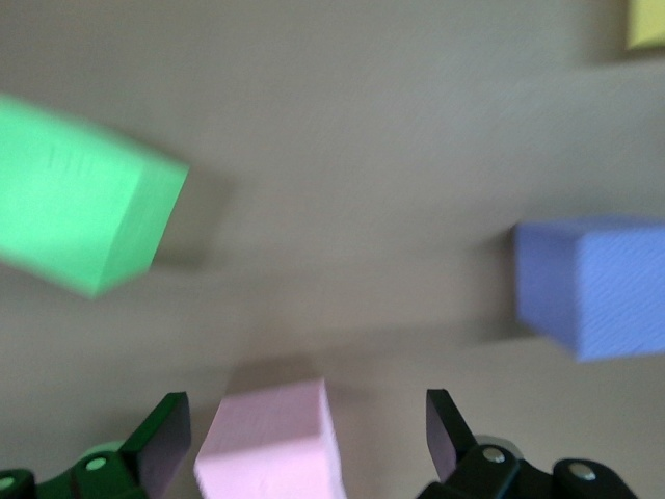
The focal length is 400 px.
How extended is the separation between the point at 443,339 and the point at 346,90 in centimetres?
15.8

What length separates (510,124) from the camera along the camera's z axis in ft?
0.755

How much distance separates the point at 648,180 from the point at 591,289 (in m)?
0.104

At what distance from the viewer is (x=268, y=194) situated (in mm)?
228

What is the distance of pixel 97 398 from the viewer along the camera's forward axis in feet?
0.801

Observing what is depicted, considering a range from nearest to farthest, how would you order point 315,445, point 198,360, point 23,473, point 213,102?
point 23,473, point 315,445, point 213,102, point 198,360

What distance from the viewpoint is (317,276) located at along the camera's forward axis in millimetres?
237

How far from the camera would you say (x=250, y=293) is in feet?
0.775

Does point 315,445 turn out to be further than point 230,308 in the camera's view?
No

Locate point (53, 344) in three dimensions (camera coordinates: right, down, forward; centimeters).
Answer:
(-16.8, 5.6, 23.8)

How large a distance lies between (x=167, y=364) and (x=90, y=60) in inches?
6.90

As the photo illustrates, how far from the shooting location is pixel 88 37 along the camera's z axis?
0.212 m

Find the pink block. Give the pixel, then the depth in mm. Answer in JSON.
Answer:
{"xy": [272, 442], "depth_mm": 192}

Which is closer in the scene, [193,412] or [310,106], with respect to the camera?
[310,106]

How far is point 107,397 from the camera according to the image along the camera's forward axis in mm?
244

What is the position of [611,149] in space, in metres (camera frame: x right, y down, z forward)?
(0.163, -0.060, 0.235)

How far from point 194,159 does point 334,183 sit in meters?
0.079

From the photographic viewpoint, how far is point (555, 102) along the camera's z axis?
22.9 centimetres
